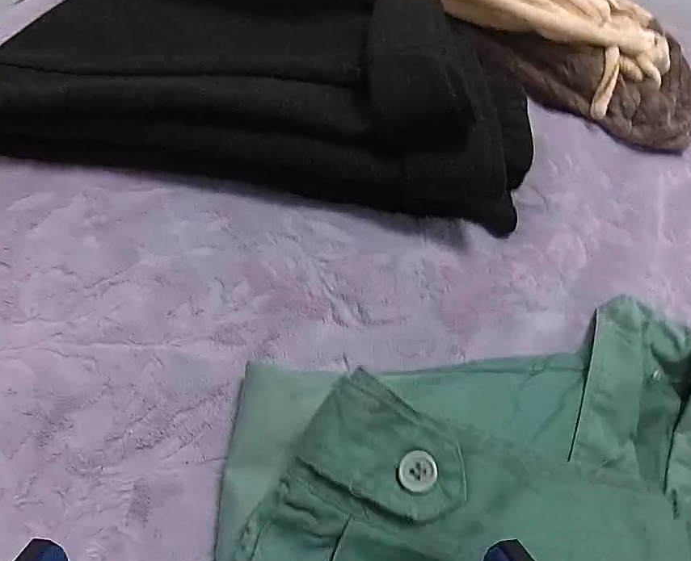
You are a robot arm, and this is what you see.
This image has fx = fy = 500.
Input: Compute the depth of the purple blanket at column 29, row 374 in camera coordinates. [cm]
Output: 20.8 centimetres, roughly.
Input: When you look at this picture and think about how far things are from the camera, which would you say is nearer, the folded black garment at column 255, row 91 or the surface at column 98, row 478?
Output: Looks like the surface at column 98, row 478.
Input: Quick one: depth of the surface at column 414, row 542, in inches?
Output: It's 7.0 inches away.
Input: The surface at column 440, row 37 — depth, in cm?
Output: Depth: 33.5 centimetres.
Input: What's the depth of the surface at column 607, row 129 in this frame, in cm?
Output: Around 54.4 centimetres.
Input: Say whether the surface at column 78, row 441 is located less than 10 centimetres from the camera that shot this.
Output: no
